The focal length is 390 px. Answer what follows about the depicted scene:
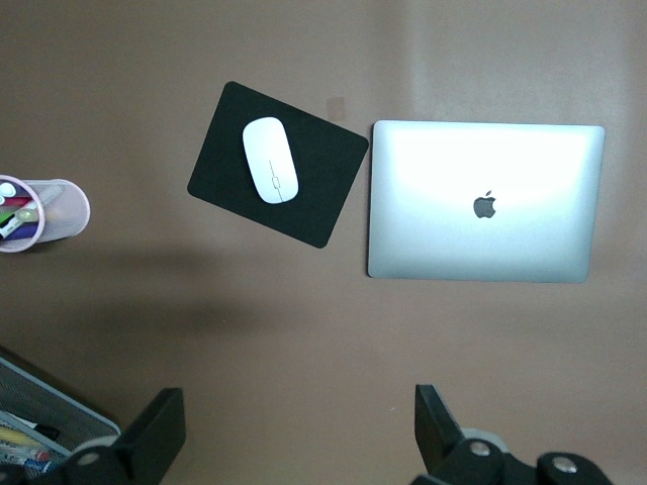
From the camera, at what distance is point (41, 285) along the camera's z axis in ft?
1.846

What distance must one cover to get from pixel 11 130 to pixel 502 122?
662 millimetres

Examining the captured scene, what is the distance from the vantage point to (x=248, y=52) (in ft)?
1.662

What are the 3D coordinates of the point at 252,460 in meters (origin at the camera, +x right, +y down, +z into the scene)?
(-0.114, 0.328, 0.598)

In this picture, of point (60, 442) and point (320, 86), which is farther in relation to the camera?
point (60, 442)

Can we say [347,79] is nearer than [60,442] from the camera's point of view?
Yes

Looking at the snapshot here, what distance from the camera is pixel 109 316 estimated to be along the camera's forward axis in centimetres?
56.7

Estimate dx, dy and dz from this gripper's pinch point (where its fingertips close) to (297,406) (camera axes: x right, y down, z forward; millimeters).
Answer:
(-33, 176, 418)

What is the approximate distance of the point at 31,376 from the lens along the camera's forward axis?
0.543 metres

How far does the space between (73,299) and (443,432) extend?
60.4 centimetres

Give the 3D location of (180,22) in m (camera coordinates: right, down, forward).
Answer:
(-0.189, -0.290, 0.503)

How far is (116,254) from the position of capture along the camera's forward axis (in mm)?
553

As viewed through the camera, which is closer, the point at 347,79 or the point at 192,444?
the point at 347,79

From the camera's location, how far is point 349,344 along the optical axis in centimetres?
56.5

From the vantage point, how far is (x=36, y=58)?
513 mm

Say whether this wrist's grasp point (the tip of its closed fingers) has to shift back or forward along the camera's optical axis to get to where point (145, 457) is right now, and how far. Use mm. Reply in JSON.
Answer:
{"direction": "back", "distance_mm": 46}

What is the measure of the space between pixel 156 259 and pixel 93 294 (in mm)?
110

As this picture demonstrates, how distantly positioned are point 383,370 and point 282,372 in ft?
0.485

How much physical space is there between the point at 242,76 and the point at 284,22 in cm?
8.7

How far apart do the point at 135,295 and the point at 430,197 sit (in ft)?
1.431

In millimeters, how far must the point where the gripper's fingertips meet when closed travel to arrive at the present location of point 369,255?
382

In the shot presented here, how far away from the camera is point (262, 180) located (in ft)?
1.674

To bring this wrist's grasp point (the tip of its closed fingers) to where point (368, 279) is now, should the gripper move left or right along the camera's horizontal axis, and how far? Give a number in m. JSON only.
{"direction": "right", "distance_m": 0.069}

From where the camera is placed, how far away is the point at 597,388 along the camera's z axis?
1.857 ft

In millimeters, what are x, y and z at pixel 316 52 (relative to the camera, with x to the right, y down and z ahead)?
(-13, -252, 505)
